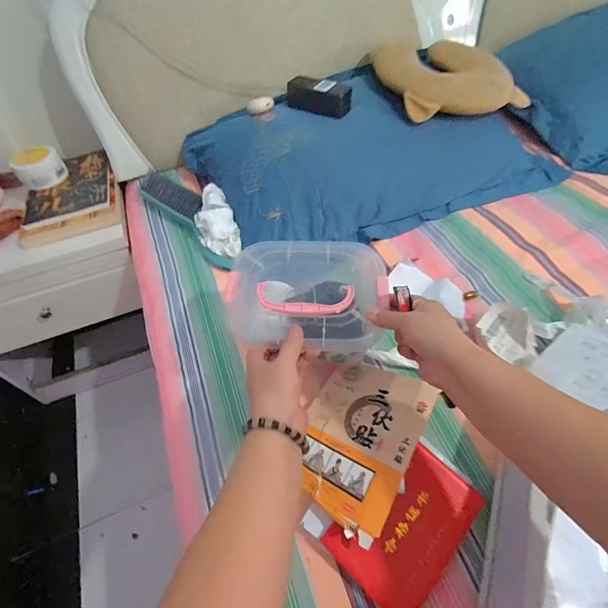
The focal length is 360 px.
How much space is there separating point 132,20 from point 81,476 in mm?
1032

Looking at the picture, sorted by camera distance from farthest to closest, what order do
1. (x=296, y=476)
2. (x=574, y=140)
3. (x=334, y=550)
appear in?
(x=574, y=140), (x=334, y=550), (x=296, y=476)

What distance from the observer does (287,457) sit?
0.298 meters

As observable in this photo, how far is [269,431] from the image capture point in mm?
300

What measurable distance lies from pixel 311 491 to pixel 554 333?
16.38 inches

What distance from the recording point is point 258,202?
2.141ft

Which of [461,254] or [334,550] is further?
[461,254]

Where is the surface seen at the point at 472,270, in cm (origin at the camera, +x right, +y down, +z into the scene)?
(29.5, -5.8, 63.0)

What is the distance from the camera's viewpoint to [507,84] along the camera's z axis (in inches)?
29.80

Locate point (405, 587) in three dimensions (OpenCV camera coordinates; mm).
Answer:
(103, 289, 368)

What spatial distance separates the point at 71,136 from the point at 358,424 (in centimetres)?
95.6

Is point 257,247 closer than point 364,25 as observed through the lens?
Yes

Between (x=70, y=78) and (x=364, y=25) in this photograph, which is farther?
(x=364, y=25)

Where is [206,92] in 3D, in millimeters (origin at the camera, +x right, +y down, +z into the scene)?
(-208, -452, 772)

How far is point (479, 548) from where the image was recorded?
0.400 meters

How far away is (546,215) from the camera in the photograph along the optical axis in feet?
2.295

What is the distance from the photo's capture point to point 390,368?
20.58 inches

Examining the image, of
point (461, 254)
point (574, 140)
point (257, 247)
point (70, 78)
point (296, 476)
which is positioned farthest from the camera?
point (574, 140)

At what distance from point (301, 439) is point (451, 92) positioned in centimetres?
76.0

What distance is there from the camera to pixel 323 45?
0.824 m

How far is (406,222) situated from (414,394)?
403 mm

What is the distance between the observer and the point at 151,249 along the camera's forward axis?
717mm

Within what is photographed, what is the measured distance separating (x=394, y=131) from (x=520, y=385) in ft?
2.032
